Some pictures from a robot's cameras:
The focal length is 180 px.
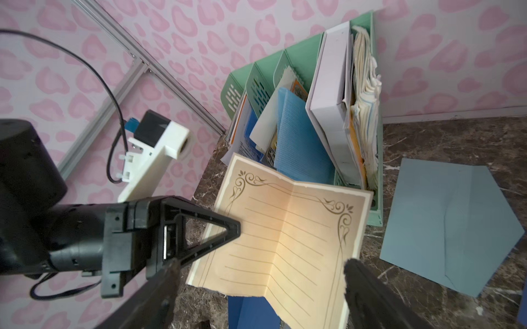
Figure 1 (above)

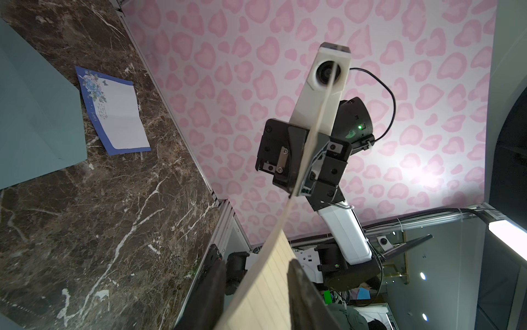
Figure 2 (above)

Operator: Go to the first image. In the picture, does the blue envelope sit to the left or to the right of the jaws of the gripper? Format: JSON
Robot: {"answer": "right"}
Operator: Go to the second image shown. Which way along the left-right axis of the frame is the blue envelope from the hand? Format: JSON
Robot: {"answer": "left"}
